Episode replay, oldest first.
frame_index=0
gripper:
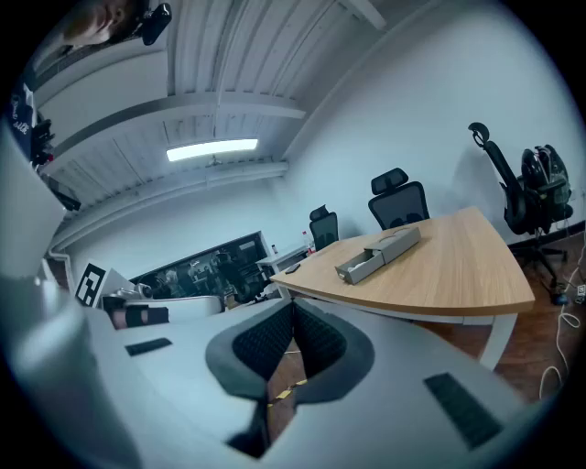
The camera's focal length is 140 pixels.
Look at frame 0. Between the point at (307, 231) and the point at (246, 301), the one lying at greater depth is the point at (307, 231).
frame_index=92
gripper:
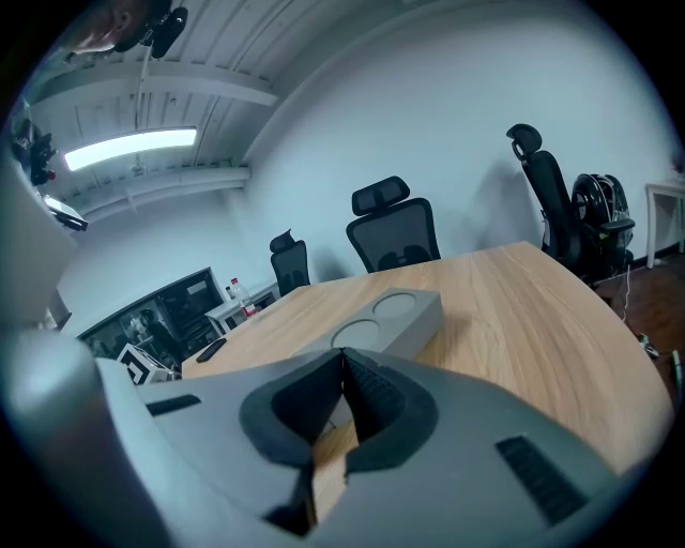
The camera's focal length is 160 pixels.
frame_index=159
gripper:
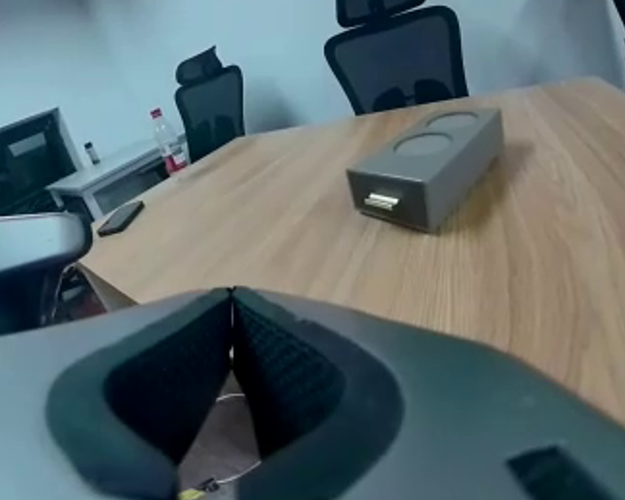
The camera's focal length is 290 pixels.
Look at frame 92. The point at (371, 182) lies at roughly 132 centimetres from the camera.
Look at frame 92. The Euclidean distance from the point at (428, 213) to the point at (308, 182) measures 133 centimetres.
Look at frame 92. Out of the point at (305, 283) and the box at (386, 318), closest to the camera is the box at (386, 318).
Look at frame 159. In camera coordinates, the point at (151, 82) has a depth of 206 centimetres.
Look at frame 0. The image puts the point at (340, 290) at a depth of 45 centimetres.
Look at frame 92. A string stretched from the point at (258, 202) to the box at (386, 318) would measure 259 centimetres.
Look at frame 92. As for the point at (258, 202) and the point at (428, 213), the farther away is the point at (258, 202).
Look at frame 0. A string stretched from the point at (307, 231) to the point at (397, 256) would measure 256 centimetres.
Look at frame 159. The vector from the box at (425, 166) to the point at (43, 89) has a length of 287 centimetres.
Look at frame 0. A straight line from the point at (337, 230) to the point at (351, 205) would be 53 centimetres long.
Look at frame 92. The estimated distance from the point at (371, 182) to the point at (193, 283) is 280 centimetres.
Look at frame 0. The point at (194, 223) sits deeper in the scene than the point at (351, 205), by 55 centimetres.
